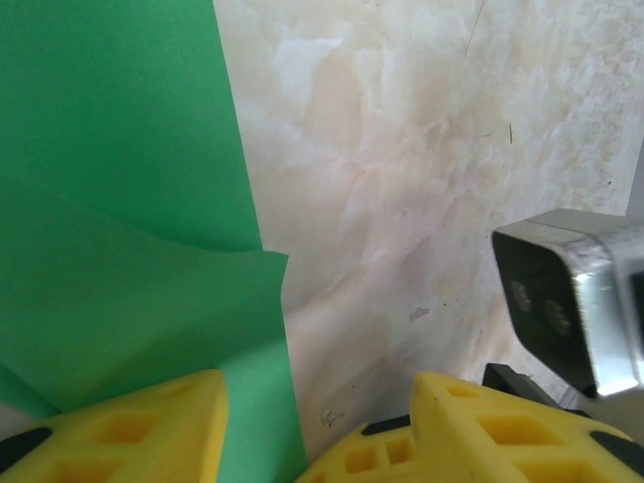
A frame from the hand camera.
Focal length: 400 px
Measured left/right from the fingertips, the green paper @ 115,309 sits 4 centimeters to the left.
